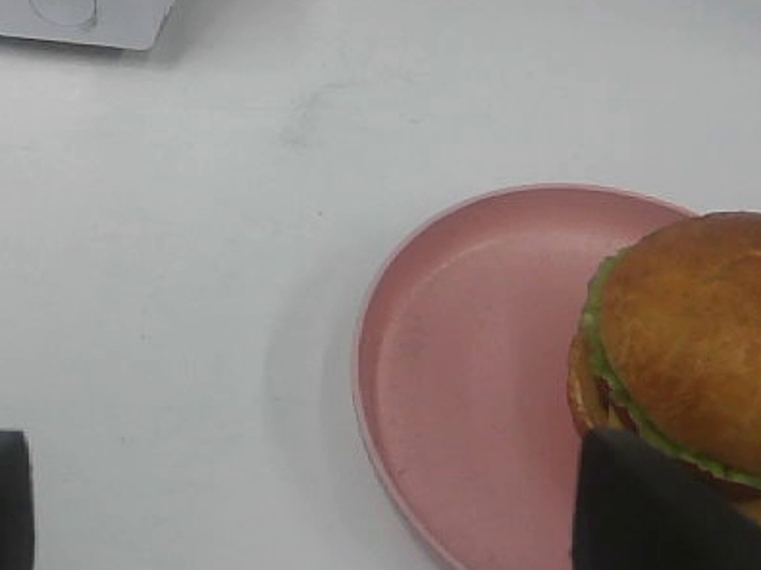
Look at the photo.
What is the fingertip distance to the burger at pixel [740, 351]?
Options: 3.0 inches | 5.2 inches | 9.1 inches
9.1 inches
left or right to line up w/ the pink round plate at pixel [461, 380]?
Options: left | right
right
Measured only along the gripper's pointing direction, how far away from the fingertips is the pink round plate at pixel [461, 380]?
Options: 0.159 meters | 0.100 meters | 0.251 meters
0.251 meters
